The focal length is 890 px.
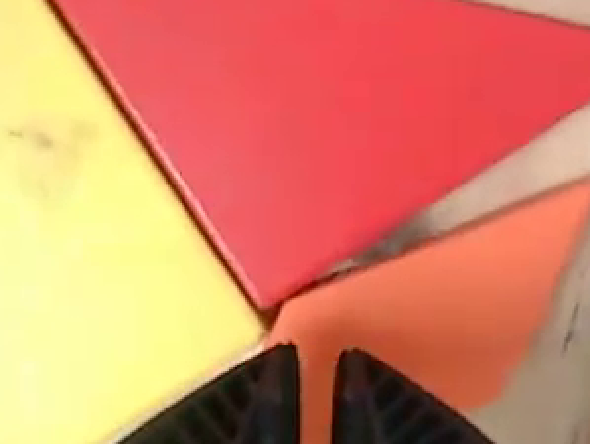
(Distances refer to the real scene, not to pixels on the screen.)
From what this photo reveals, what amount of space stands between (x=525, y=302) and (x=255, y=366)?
42 mm

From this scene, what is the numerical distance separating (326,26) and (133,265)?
0.146ft

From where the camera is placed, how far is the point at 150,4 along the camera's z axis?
5.09 inches

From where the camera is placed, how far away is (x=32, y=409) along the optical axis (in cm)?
13.5

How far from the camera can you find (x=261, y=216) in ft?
0.425

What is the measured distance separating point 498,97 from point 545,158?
1.4cm

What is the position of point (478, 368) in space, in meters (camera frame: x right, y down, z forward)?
(0.027, 0.022, 0.132)

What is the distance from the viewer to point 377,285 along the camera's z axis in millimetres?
131

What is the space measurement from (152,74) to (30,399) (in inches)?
2.03

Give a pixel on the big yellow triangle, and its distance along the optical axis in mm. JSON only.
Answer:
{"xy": [46, 275], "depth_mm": 133}

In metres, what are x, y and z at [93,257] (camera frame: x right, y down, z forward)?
(-0.029, 0.005, 0.132)

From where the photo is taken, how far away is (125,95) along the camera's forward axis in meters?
0.130

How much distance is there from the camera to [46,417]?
13.5cm

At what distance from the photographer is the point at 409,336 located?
0.132 m

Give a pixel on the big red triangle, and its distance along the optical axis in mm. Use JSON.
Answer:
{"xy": [302, 79], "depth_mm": 128}

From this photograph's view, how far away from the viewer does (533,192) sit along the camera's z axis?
0.441ft

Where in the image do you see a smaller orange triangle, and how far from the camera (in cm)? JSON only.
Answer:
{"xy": [448, 304], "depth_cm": 13.1}
